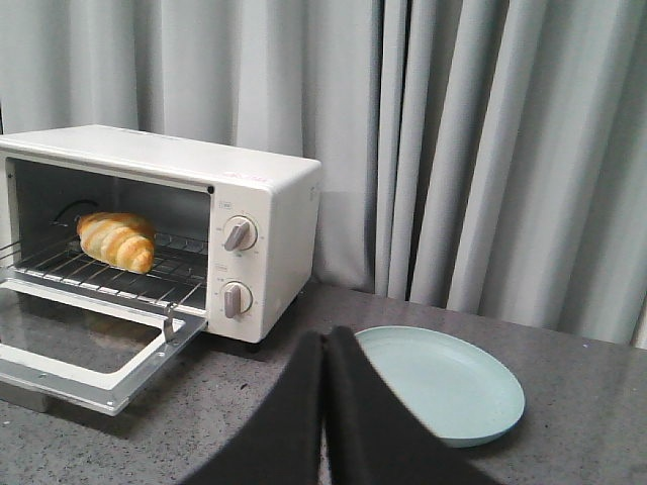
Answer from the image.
- Give me the depth of the spot at pixel x=273, y=291.
- About 57.0 cm
- Give me the depth of the spot at pixel x=197, y=386.
- About 51.3 cm
- Give me the depth of the spot at pixel x=310, y=425.
- About 7.5 cm
- Give me the depth of the spot at pixel x=119, y=441.
- About 42.8 cm
- Give me the depth of the spot at pixel x=390, y=205.
- About 76.7 cm
